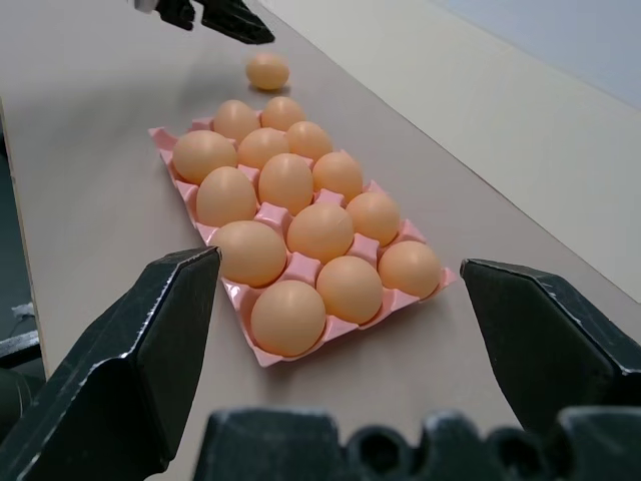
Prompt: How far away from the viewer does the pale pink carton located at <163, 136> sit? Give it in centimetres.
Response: 32.3

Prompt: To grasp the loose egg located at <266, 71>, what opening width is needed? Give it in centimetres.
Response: 4.9

